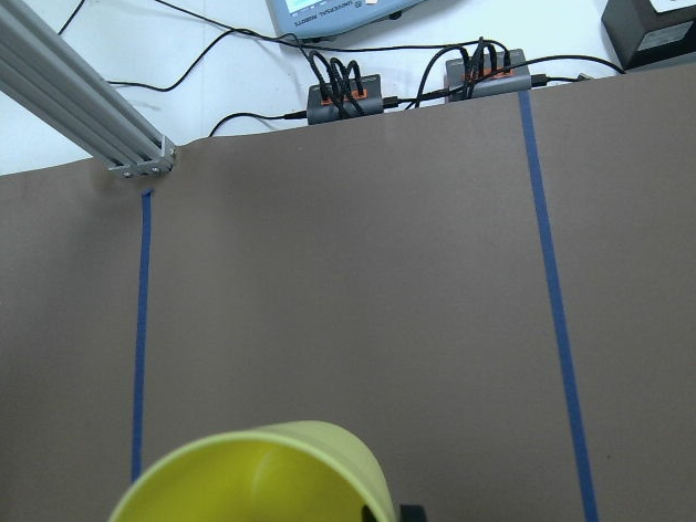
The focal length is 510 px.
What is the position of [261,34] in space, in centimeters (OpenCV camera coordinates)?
(-11.9, -31.2, 70.2)

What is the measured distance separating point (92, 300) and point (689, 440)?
0.564 m

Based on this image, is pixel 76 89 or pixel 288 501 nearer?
pixel 288 501

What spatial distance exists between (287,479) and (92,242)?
1.465 ft

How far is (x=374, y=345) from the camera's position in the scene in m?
0.470

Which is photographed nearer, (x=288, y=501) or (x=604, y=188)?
(x=288, y=501)

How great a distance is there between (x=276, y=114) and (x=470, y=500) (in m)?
0.501

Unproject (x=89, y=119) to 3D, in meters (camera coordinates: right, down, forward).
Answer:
(-0.230, -0.125, 0.453)

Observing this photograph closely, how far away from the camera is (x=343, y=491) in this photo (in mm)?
195

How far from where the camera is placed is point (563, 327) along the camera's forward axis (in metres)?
0.445

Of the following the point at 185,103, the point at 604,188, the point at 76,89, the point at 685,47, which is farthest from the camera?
the point at 185,103

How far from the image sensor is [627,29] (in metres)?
0.571

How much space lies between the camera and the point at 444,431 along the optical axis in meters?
0.440

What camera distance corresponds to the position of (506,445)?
42.9cm

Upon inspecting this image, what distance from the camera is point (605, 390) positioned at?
426 mm

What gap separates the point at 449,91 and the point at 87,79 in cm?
36.9

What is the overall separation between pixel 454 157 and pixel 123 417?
410 millimetres

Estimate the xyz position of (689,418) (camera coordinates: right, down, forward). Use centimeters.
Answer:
(27.6, 12.7, 41.0)

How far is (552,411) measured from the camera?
429 millimetres

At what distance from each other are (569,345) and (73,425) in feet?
1.548

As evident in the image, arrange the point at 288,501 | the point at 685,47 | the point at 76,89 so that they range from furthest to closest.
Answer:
1. the point at 685,47
2. the point at 76,89
3. the point at 288,501

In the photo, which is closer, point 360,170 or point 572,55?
point 360,170

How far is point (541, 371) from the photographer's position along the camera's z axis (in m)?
0.439
